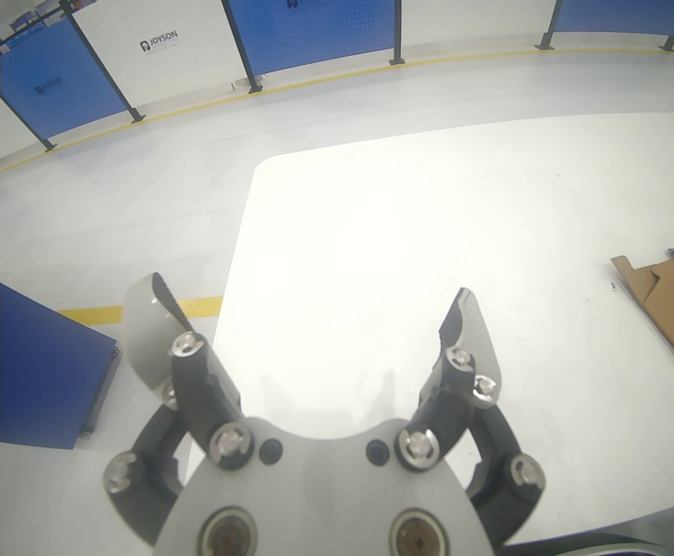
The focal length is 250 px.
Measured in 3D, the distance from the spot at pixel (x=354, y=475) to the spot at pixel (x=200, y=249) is 1.59 m.
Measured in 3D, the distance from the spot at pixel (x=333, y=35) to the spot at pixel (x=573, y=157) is 2.84 m.
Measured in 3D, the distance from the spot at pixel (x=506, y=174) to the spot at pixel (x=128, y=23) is 3.47 m.
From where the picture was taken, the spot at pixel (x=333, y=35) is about 2.28 m away.
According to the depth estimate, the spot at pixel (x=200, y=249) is 1.45 m from the camera.
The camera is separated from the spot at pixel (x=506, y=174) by 0.40 m.
